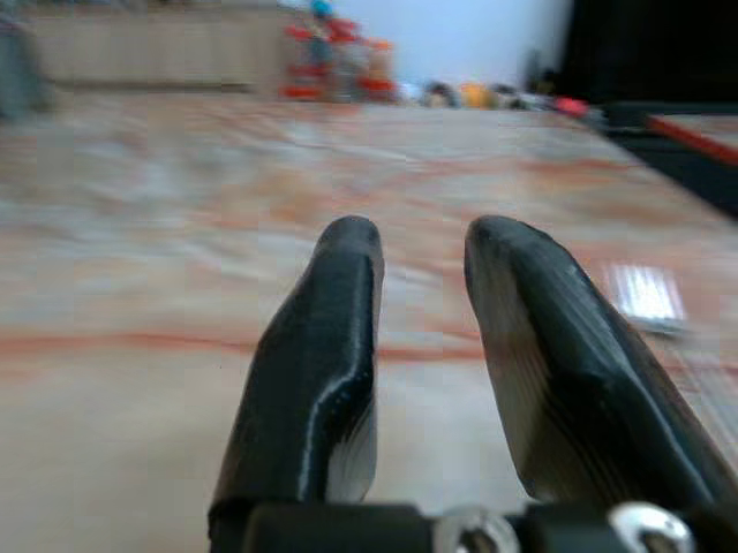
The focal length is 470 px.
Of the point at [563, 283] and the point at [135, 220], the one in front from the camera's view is the point at [563, 283].
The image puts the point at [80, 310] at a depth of 287 millimeters.
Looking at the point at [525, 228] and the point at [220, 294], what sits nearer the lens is the point at [525, 228].
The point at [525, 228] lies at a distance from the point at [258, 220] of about 382 millimeters.
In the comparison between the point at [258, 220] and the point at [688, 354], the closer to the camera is the point at [688, 354].
